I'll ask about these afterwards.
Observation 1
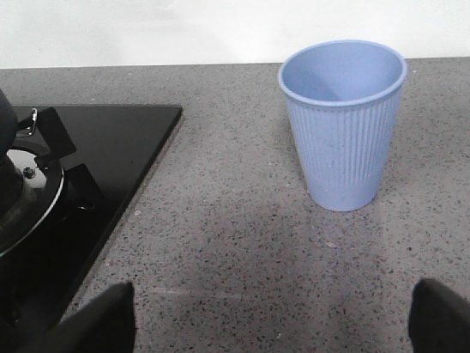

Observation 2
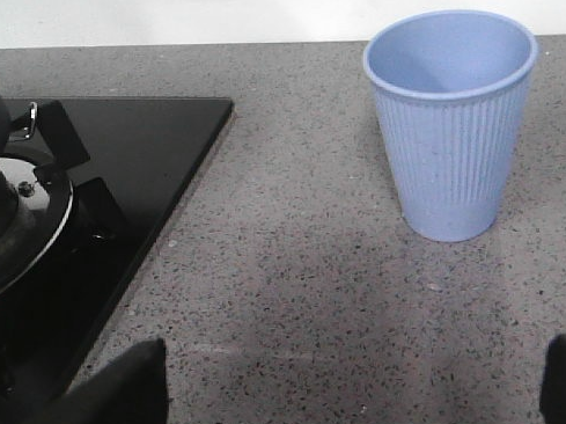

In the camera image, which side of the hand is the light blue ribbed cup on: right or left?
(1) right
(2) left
1
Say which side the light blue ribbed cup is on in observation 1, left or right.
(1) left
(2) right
2
